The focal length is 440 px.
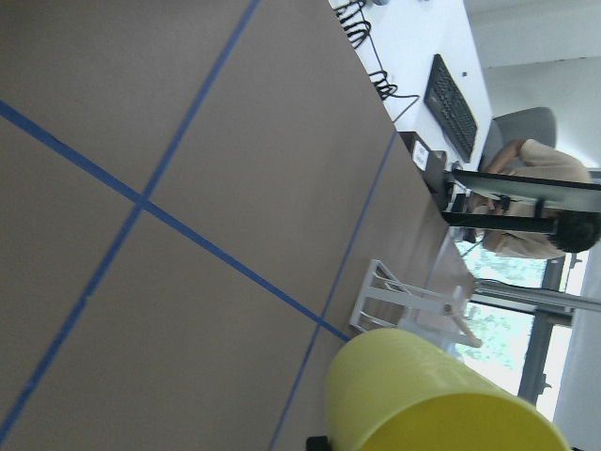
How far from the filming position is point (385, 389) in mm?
182

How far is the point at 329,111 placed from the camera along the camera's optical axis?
68.9cm

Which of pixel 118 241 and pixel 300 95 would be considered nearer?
pixel 118 241

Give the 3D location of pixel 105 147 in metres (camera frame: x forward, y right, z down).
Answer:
(0.400, -0.179, -0.073)

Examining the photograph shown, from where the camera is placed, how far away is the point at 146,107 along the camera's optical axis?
428mm

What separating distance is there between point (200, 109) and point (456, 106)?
117.5 cm

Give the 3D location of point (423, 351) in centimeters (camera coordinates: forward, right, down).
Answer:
(20.5, 5.8, 5.8)

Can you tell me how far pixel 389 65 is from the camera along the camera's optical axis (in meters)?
1.052

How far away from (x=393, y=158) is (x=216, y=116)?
496 mm

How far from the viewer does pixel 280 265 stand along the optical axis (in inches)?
24.96

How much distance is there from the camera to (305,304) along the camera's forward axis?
0.703 m

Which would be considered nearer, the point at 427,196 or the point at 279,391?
the point at 279,391

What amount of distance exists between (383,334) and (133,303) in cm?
30.6

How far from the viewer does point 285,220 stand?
0.631 meters

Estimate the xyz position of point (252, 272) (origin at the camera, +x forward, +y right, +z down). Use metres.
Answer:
(0.586, -0.065, 0.060)

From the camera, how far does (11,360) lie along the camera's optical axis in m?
0.355

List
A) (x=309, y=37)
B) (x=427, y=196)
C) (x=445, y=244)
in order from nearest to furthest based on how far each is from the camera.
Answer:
1. (x=309, y=37)
2. (x=427, y=196)
3. (x=445, y=244)

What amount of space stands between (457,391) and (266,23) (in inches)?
19.87

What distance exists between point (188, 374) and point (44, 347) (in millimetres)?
179

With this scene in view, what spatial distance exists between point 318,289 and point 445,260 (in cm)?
68.8

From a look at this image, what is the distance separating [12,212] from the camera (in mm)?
344

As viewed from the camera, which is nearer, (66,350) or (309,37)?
(66,350)

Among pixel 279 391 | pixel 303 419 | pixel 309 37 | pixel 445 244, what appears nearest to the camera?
pixel 309 37
